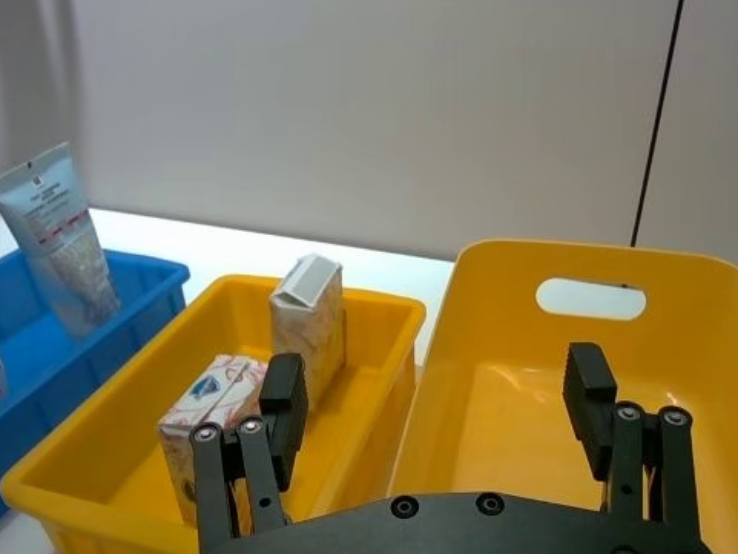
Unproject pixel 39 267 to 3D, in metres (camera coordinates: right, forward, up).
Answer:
(-0.251, 0.477, 0.006)

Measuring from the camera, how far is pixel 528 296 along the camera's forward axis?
0.463 m

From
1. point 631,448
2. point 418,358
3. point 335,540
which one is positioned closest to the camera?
point 335,540

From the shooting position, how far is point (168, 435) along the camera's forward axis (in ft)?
1.022

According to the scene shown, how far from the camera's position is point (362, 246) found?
0.718 metres

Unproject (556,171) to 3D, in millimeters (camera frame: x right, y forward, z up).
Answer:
(185, 591, 105)

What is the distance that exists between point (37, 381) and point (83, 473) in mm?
72

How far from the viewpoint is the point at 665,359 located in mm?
454

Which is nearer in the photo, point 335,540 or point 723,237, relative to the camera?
point 335,540

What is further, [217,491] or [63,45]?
[63,45]

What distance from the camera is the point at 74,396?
438mm

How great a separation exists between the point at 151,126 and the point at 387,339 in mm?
442

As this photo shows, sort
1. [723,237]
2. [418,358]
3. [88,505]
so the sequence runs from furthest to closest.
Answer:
[723,237] → [418,358] → [88,505]

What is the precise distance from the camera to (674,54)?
50.6 centimetres

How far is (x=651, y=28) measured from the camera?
0.503 meters

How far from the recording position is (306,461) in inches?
16.41

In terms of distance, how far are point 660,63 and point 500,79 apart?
0.458 ft

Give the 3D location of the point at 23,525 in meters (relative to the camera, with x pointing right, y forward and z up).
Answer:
(-0.220, 0.390, -0.159)

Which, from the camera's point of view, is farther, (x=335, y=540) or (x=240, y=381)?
(x=240, y=381)

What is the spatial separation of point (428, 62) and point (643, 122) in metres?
0.208

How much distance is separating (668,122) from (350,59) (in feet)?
1.011

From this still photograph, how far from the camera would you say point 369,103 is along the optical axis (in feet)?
2.067

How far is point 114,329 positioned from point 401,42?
367 mm
